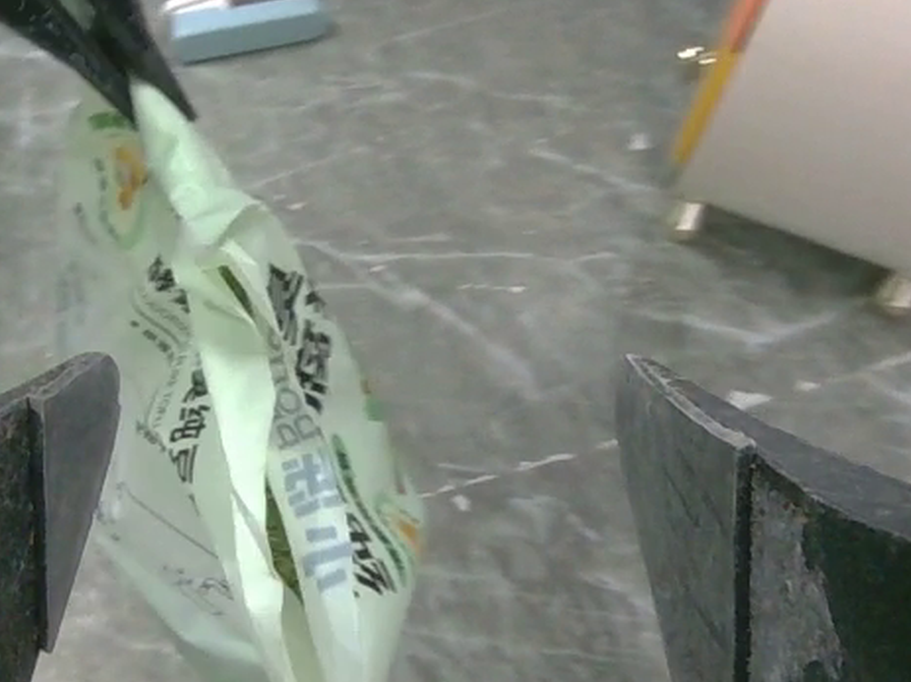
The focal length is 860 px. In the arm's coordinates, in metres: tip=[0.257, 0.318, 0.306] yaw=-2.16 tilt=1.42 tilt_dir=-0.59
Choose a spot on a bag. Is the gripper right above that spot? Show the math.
Bag: pixel (258, 519)
Where the gripper would land: (373, 501)
Offset right in the image ≈ -0.025 m
Offset up in the image ≈ -0.012 m
Image right, in the arm's axes = (cos(yaw), sin(yaw)) = (cos(-2.16), sin(-2.16)) = (-0.556, -0.831)
Image up, in the arm's axes = (-sin(yaw), cos(yaw)) = (0.831, -0.556)
Move = offset right × image right + offset up × image up = -0.025 × (-0.556, -0.831) + (-0.012) × (0.831, -0.556) = (0.004, 0.027) m
Target = tip + move = (0.257, 0.318) + (0.004, 0.027) = (0.261, 0.345) m
Length of the move = √(0.004² + 0.027²) = 0.027 m
Lined up (within 0.02 m)? 0.027 ≥ 0.02, so no
